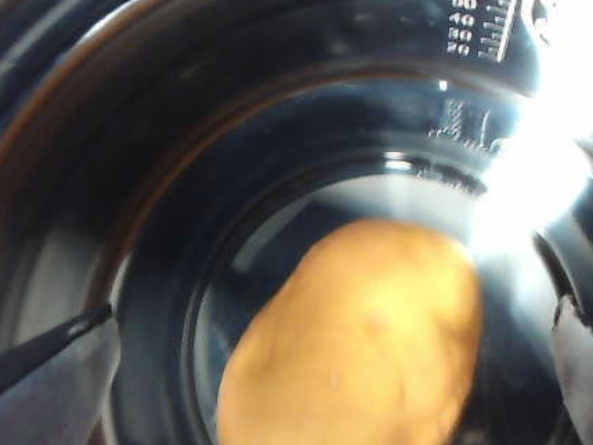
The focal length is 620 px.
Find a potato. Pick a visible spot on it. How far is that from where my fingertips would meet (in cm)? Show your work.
Where the fingertips would meet: pixel (336, 321), depth: about 13.4 cm
Potato: pixel (354, 355), depth: about 14.5 cm
Forward = object depth - fingertip depth = 14.5 - 13.4 = 1.1 cm
Right of the fingertips: about 0.4 cm
Down from the fingertips: about 1.0 cm
Straight-line distance = sqrt(forward^2 + right^2 + down^2) = sqrt(1.1^2 + 0.4^2 + 1.0^2) = 1.5 cm
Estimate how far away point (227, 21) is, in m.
0.17
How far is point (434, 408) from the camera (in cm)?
14.3
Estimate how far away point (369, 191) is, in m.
0.22
